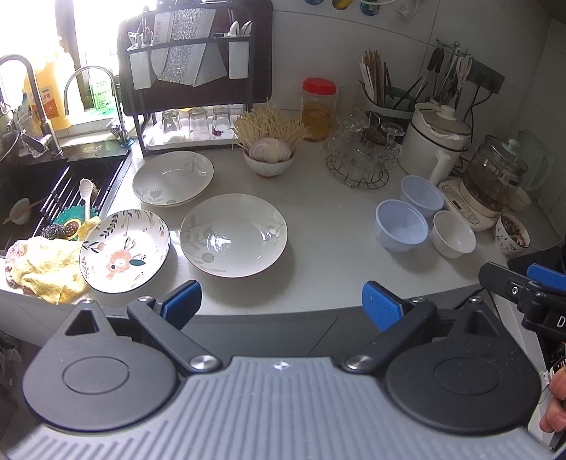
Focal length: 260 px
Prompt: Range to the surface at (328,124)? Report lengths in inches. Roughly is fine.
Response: 28

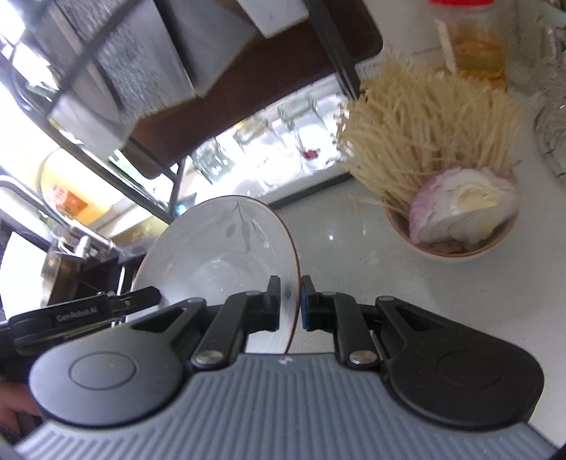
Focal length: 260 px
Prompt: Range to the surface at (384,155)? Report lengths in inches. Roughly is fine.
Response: 7

